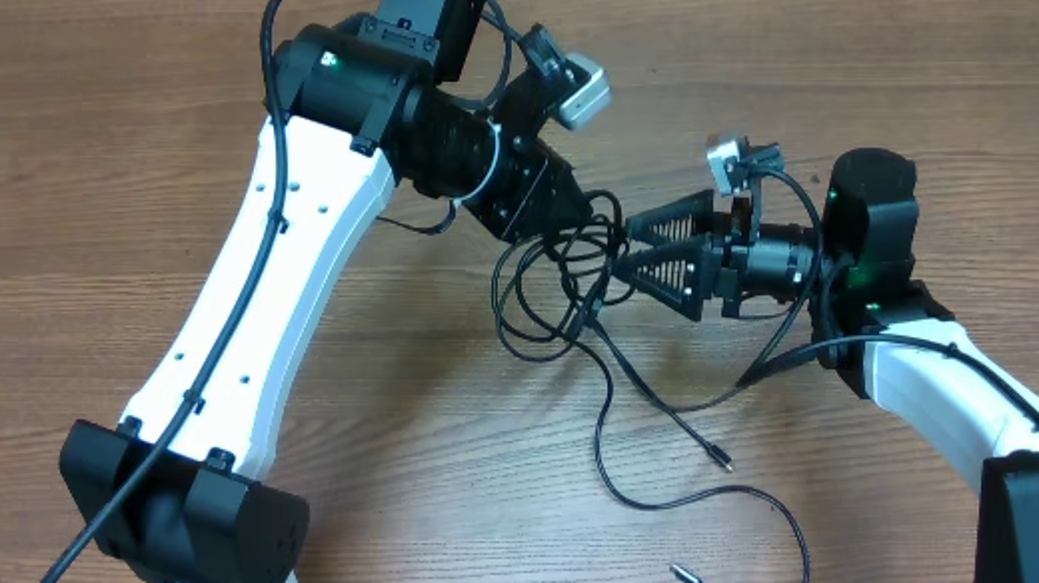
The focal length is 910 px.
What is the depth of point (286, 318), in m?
0.442
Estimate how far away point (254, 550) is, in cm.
44.0
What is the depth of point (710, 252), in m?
0.678
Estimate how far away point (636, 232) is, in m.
0.787
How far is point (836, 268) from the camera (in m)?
0.698
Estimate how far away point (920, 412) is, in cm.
57.8
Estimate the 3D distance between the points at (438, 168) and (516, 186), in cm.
5.6
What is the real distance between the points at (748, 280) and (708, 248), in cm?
5.7
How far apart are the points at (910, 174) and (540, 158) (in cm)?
26.9
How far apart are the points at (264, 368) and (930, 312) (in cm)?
45.5
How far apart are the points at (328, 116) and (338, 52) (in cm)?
3.8
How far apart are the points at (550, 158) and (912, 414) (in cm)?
28.7
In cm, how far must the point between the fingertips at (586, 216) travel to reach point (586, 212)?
0.8
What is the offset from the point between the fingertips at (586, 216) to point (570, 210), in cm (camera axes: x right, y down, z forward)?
-1.2, -0.4, -0.7
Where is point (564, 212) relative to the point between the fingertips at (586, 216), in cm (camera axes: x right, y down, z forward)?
-1.7, -0.2, -1.0
